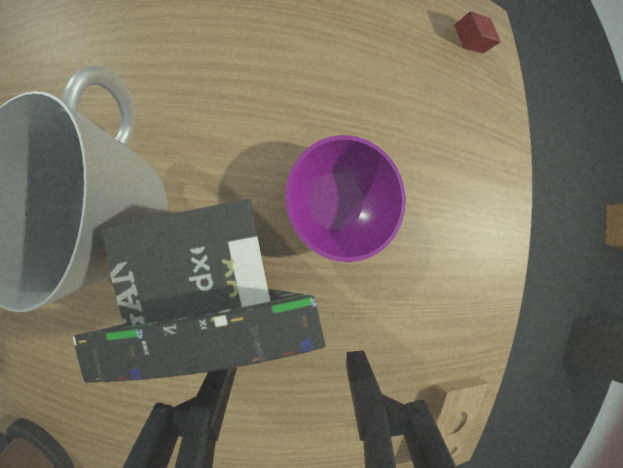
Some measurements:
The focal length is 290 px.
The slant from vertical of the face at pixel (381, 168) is 19°.
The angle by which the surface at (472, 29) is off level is 89°.
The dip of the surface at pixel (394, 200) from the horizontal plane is 75°.
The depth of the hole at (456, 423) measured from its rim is 0.4 centimeters.
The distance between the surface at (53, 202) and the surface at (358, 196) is 22.2 centimeters.
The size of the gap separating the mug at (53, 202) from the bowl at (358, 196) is 7.9 centimeters.
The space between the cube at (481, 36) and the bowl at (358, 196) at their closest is 18.9 centimeters.
